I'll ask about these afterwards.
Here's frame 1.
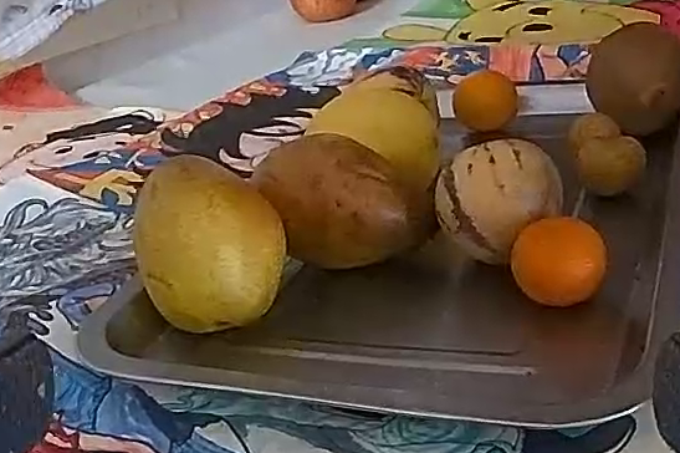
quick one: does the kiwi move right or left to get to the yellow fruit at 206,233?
Left.
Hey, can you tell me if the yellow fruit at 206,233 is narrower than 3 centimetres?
No.
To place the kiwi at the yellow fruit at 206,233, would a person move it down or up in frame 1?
Down.
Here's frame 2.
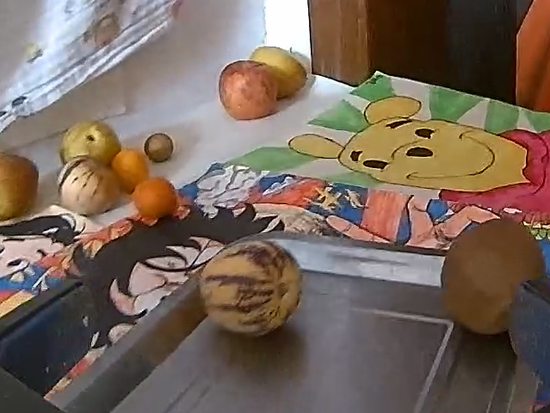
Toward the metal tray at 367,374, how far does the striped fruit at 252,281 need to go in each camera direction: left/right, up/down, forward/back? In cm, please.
Right 5.6 centimetres, down 4.3 centimetres, back 1.9 centimetres.
